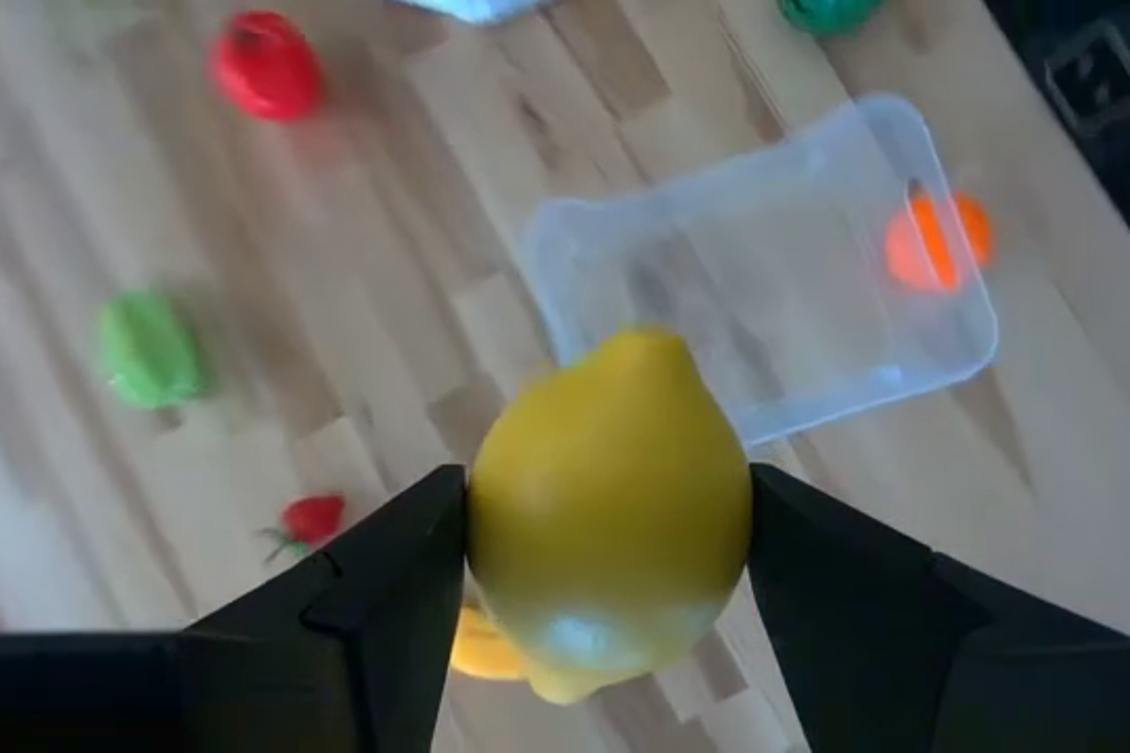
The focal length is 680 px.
Prompt: Would moving the lemon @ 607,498 leftward in the camera view bring it horizontally closer to the small red strawberry @ 310,519? Return JSON.
Response: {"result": "yes"}

Prompt: To set a block down between the lemon and the small red strawberry @ 310,519 in the image, which side of the small red strawberry @ 310,519 should it go on, left or right? Return JSON.
Response: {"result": "right"}

